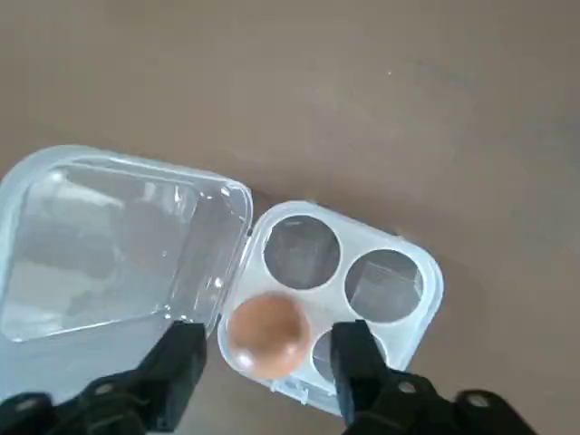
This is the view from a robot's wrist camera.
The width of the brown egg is 4.2 cm.
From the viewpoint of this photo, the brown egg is 17.1 cm away.
